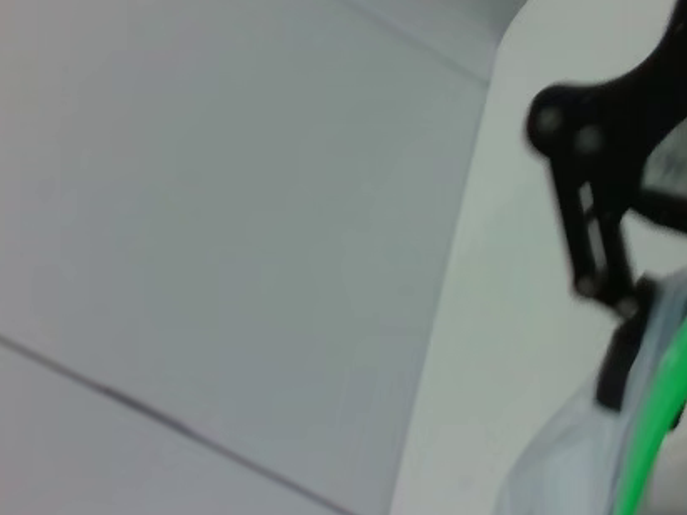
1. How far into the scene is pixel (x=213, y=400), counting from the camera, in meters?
Its depth is about 0.579 m.
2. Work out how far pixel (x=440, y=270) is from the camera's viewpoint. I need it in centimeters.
It's 67.4 cm away.
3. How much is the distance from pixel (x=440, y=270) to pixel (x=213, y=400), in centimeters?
18.3 cm
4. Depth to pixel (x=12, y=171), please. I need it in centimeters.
About 58.4 cm.
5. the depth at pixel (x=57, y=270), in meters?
Its depth is about 0.572 m.
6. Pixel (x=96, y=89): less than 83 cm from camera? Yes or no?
yes
